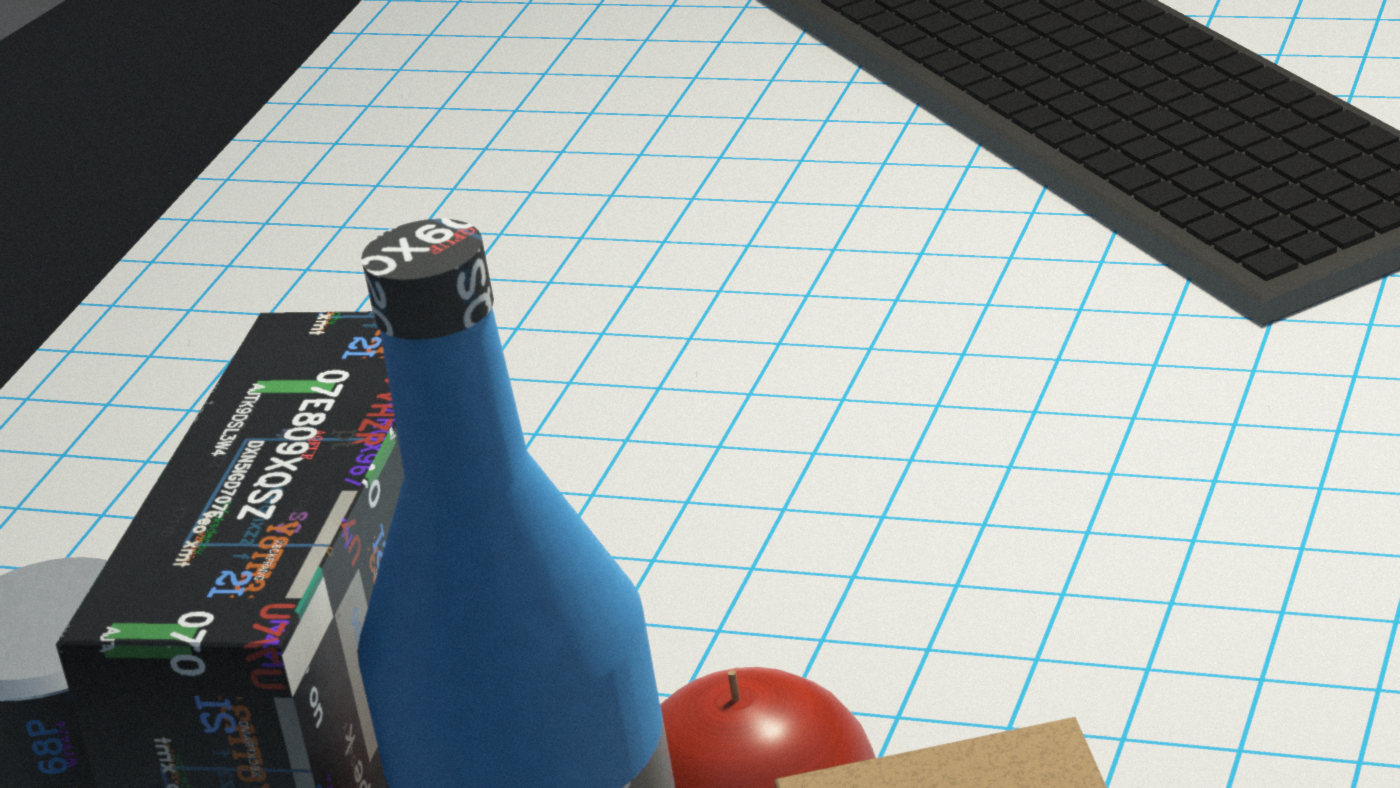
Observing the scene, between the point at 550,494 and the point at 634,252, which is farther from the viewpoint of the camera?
the point at 634,252

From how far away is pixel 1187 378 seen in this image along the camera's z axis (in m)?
1.259

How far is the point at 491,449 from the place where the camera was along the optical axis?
2.642 feet

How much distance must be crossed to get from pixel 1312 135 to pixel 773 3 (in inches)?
12.73

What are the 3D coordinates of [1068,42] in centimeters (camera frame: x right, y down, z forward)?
(16.9, -16.2, 148.7)

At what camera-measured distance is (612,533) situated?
1.221 meters

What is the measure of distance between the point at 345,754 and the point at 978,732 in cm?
28.4

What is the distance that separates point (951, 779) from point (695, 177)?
57.5 centimetres

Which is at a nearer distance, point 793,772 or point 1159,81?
point 793,772

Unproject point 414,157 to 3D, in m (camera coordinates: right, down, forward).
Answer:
(-0.134, -0.111, 1.516)

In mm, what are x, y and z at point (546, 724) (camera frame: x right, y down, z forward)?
(-39, 84, 821)

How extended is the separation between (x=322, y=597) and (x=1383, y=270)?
0.588 metres

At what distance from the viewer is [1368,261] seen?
4.248 feet

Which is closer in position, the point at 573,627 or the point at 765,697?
the point at 573,627

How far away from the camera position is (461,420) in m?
0.798

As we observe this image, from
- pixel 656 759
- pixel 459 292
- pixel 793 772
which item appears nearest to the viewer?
pixel 459 292

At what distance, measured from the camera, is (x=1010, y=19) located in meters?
1.516

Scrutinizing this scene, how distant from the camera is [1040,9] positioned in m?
1.521

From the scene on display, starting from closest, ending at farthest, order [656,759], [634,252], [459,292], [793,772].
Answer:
1. [459,292]
2. [656,759]
3. [793,772]
4. [634,252]

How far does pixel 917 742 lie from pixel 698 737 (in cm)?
12.6

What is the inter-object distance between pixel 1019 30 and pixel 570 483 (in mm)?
379

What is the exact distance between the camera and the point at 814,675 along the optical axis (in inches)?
44.37

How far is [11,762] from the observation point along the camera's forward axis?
1.009m
